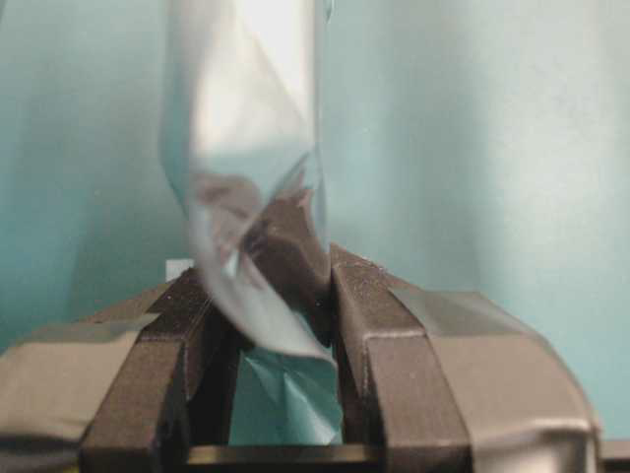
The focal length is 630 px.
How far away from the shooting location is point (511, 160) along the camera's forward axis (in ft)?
0.644

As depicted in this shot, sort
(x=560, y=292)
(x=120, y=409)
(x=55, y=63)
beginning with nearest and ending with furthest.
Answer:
(x=120, y=409) → (x=560, y=292) → (x=55, y=63)

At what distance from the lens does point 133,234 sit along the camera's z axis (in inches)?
7.64

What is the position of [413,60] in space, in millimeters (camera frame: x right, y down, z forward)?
(38, -60, 217)

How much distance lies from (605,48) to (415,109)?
70 millimetres

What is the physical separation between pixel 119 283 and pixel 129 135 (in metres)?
0.053

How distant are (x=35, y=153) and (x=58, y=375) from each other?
0.155 meters

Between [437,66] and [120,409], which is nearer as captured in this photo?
[120,409]

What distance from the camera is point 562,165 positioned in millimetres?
194

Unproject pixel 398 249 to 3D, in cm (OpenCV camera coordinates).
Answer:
(2.8, 0.5, 18.7)

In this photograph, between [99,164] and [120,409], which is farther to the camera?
[99,164]

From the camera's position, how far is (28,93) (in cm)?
22.7

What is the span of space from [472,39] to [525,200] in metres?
0.065

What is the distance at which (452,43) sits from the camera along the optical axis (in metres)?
0.219

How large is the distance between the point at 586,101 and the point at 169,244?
142mm

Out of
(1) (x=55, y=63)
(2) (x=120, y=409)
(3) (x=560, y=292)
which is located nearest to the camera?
(2) (x=120, y=409)

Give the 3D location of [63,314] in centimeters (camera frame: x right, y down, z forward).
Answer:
(-7.1, 2.4, 18.6)

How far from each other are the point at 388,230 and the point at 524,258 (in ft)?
0.132

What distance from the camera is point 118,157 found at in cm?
20.7

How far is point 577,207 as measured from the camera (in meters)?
0.187

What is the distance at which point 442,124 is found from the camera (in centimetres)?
20.4

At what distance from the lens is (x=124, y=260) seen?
191 mm

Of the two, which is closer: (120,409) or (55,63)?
(120,409)
